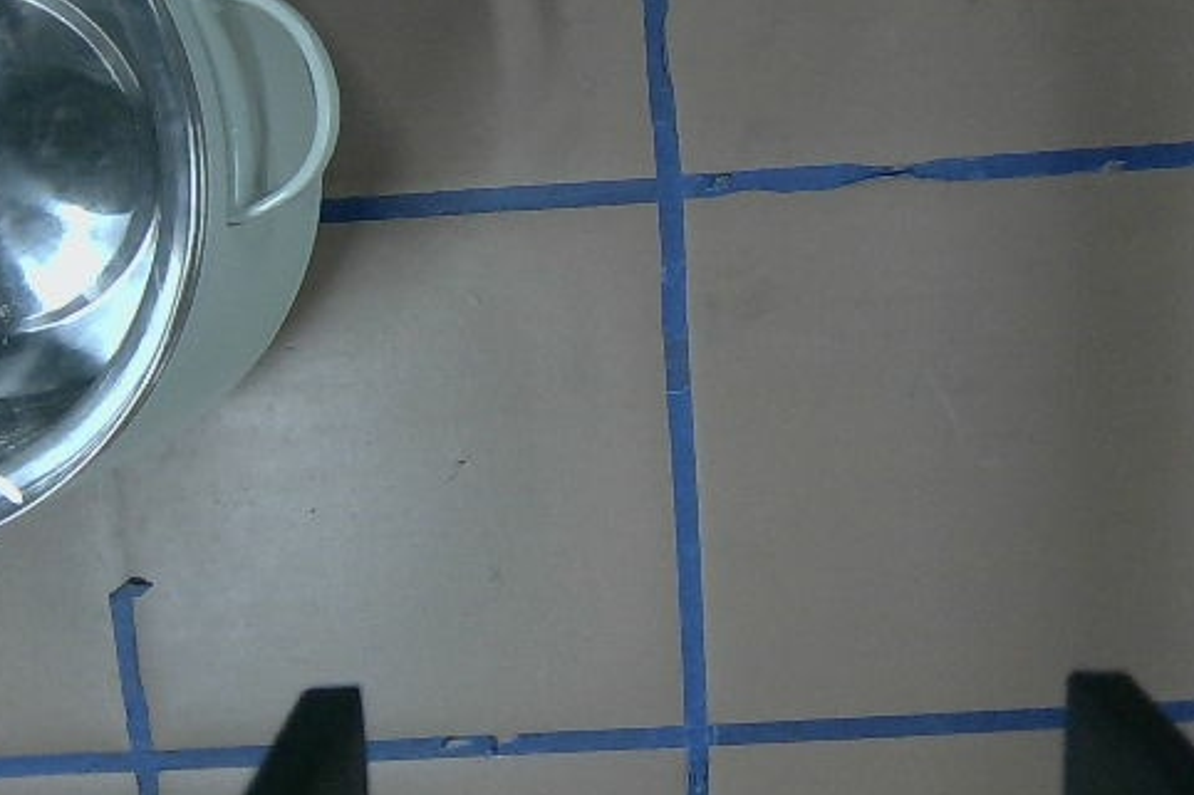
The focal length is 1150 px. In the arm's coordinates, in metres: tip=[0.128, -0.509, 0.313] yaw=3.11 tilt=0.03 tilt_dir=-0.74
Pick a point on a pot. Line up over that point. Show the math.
Pot: pixel (256, 315)
Spot straight below the gripper: (671, 360)
Offset right in the picture ≈ -0.146 m
Offset up in the picture ≈ 0.029 m
Picture right, in the arm's axes = (cos(yaw), sin(yaw)) = (cos(3.11), sin(3.11)) = (-1.000, 0.032)
Picture up, in the arm's axes = (-sin(yaw), cos(yaw)) = (-0.032, -1.000)
Move = offset right × picture right + offset up × picture up = -0.146 × (-1.000, 0.032) + 0.029 × (-0.032, -1.000) = (0.145, -0.034) m
New position = tip + move = (0.128, -0.509) + (0.145, -0.034) = (0.273, -0.543) m
Distance to move = √(0.145² + (-0.034)²) = 0.149 m
Lined up before the move (within 0.02 m)? 0.149 ≥ 0.02, so no
